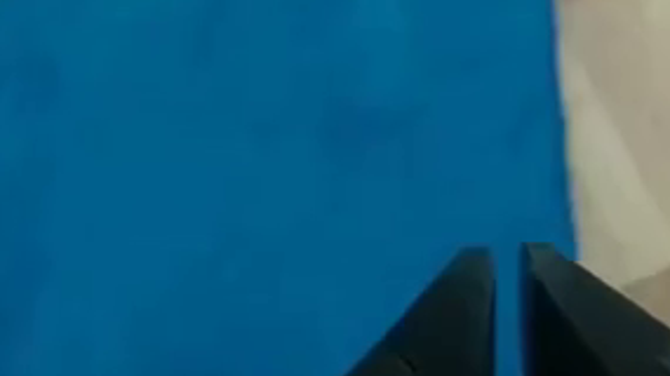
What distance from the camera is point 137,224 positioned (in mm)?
177

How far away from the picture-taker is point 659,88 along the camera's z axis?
0.182m

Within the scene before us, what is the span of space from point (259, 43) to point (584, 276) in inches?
4.75

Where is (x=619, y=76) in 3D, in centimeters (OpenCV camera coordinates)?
(7.2, -2.8, 18.4)

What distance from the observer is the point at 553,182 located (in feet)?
0.566

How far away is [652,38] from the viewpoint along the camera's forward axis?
187mm

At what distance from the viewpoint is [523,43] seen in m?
0.187

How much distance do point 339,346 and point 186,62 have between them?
79mm

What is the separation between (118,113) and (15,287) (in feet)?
0.146

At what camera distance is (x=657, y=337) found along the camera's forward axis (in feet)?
0.236

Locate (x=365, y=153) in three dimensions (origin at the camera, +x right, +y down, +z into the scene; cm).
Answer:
(0.8, -0.8, 17.8)

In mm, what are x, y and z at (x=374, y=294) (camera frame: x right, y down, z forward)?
(9, 23, 166)

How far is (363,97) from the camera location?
183 millimetres

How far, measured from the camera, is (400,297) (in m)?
0.165

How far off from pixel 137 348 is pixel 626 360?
12.1cm

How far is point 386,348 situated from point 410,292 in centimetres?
9.3

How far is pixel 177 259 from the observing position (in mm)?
173

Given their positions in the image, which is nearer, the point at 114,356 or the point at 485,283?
the point at 485,283

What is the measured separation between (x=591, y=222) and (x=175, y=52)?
0.355ft

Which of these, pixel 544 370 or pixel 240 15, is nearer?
pixel 544 370
